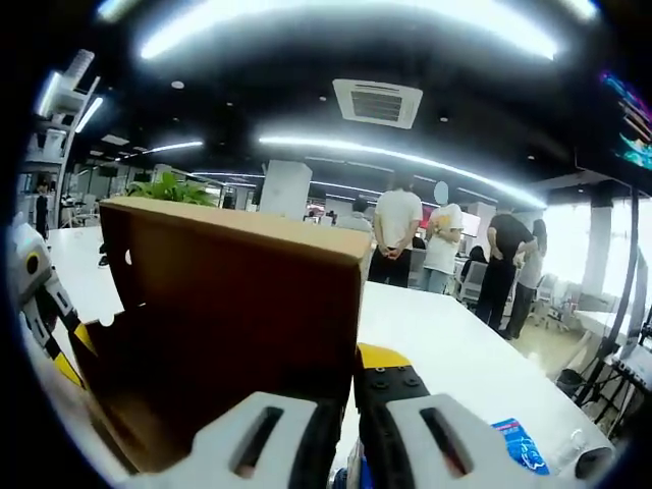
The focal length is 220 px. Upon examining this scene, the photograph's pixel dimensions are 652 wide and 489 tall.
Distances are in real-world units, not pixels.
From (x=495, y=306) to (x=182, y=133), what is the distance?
5.992 m

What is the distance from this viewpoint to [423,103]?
6.557 ft

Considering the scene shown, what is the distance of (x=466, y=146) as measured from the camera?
8.745ft

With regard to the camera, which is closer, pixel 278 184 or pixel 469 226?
pixel 469 226

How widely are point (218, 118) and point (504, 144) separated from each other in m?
4.613

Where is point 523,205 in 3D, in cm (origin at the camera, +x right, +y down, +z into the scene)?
(447.0, -105.7, 383.8)

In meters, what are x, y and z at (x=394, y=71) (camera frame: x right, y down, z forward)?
(0.521, -1.765, 1.562)

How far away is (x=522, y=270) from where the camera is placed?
2.053 m

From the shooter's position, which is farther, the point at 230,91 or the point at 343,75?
the point at 230,91

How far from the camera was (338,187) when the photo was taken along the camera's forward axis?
16.826 feet

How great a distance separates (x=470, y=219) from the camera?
3.106m

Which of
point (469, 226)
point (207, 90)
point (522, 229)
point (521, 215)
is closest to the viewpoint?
point (522, 229)

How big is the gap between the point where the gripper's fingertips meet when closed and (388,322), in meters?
0.493

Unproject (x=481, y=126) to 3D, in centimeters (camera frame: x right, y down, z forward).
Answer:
(181.7, -158.8, 204.1)

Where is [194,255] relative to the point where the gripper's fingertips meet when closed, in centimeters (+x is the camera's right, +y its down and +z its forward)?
(-9.3, -5.1, -3.1)

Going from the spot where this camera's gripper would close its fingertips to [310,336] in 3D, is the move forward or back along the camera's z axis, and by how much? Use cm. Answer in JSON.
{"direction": "back", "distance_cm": 3.9}

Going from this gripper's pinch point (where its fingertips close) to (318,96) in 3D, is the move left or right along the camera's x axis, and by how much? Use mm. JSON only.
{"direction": "left", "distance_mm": 320}

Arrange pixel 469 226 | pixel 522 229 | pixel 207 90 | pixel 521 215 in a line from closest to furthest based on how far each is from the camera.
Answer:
1. pixel 522 229
2. pixel 207 90
3. pixel 469 226
4. pixel 521 215

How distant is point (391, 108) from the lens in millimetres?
2091

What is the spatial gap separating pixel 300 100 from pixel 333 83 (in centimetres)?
78.2

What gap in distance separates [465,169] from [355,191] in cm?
259.7

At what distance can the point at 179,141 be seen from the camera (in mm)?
3379

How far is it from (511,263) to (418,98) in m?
1.963

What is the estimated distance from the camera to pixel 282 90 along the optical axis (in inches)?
83.12

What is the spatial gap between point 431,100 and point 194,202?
2538 mm

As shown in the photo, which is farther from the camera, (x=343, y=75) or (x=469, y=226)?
(x=469, y=226)

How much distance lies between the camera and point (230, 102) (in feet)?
7.603
